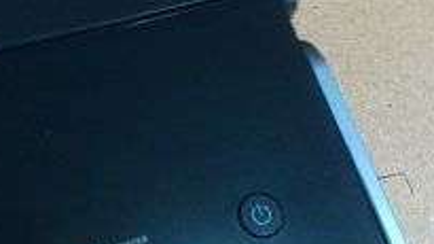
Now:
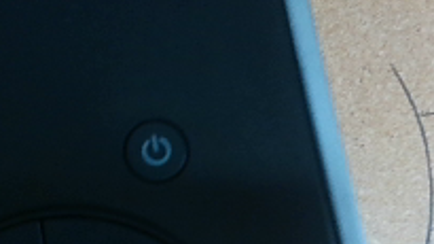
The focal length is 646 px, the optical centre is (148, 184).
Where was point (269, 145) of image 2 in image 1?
[337, 204]
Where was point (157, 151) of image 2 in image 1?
[262, 215]
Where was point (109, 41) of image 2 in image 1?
[215, 143]
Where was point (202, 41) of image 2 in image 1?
[278, 137]
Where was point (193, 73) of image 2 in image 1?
[276, 159]
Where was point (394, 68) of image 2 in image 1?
hidden
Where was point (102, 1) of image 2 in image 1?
[205, 116]
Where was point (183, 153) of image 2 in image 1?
[279, 215]
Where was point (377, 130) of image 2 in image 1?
hidden
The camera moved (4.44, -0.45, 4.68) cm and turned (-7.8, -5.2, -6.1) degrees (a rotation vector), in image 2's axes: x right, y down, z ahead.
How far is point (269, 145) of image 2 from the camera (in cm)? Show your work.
Same point in image 1: (337, 204)
Lens distortion: small
Corrected for the turn = (337, 204) rotated by (7.8, 5.2, 6.1) degrees = (405, 139)
Shift in x = 405 - 269 = 136 px
Pixels from centre = 405 - 148 = 257 px
Depth = (focal length * move right - pixels from centre * move ahead) / shift = (646 * 4.44 - 257 * 4.68) / 136 = (2868.24 - 1202.76) / 136 = 1665.48 / 136 = 12.2 cm
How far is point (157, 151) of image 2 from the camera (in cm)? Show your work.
Same point in image 1: (262, 215)
Lens distortion: small
Corrected for the turn = (262, 215) rotated by (7.8, 5.2, 6.1) degrees = (324, 142)
Shift in x = 324 - 157 = 167 px
Pixels from centre = 324 - 148 = 176 px
Depth = (focal length * move right - pixels from centre * move ahead) / shift = (646 * 4.44 - 176 * 4.68) / 167 = (2868.24 - 823.68) / 167 = 2044.56 / 167 = 12.2 cm
